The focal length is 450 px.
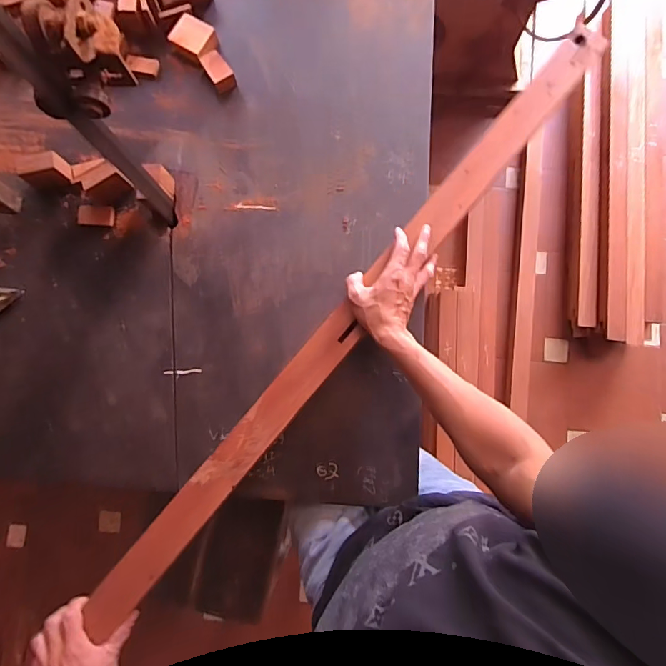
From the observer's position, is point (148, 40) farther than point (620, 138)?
No

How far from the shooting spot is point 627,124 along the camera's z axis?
1404 mm

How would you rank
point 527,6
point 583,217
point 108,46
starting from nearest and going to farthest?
1. point 108,46
2. point 527,6
3. point 583,217

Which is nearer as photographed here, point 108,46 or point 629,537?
point 108,46

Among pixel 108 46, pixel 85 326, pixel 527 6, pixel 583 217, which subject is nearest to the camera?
pixel 108 46

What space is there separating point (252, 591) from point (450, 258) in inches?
45.87

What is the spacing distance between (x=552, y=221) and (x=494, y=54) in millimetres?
566

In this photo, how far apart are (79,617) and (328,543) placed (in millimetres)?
340

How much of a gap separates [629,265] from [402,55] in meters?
1.01

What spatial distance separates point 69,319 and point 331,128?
0.52 metres

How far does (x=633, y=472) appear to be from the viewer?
61.69 inches

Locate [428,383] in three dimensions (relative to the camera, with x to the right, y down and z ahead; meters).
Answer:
(0.117, 0.062, 0.552)

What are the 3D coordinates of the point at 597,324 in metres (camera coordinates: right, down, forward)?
(0.818, -0.025, 1.398)

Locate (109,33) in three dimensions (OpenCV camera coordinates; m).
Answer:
(-0.223, -0.298, 0.450)

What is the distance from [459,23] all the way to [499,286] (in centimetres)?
81.2

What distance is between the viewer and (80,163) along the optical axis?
0.74 m

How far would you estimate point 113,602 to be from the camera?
601 millimetres

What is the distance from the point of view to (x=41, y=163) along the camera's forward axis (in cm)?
69.8

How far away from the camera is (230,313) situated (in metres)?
0.71

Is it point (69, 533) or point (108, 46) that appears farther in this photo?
point (69, 533)

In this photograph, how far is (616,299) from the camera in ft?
4.46

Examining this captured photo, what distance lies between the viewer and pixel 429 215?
66.5cm

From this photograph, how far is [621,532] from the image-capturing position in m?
1.58
